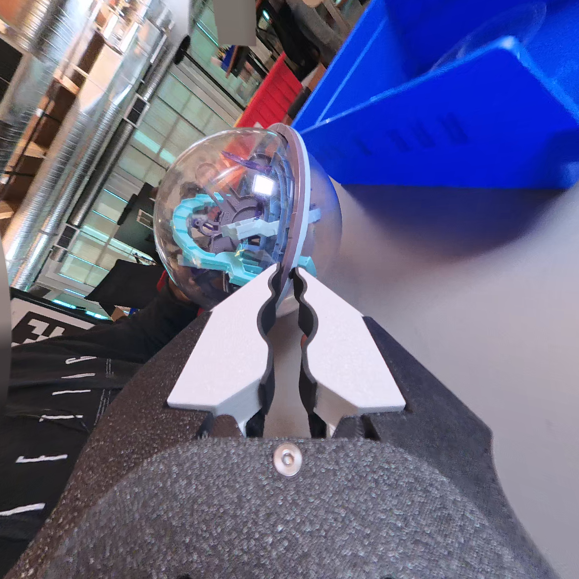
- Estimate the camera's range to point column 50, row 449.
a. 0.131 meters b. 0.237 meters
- b
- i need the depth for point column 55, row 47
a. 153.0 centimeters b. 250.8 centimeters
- b
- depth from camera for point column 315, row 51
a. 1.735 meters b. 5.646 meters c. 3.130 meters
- c
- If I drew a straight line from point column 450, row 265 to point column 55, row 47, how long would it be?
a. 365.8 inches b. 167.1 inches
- b
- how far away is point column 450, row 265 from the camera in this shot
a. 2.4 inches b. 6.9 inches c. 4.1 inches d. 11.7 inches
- b
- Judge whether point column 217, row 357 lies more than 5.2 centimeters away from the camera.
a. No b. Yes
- b
